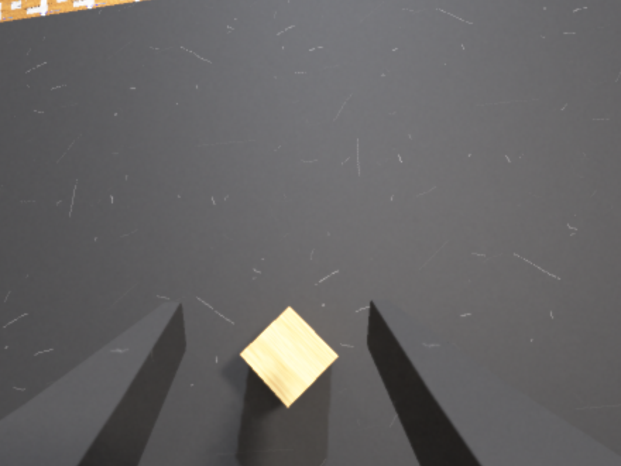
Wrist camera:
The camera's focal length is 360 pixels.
The cube located at 288,356 is at a depth of 18.0 centimeters.
The spot at pixel 220,449 sits 19.4 centimeters from the camera.
The spot at pixel 57,246 has a depth from the camera of 23.5 centimeters.
